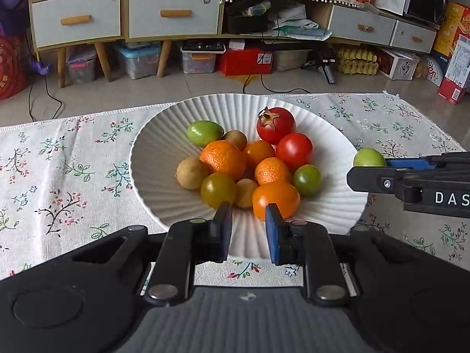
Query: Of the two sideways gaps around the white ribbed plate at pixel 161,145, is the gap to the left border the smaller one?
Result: yes
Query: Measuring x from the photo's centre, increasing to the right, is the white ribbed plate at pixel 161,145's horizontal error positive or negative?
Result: negative
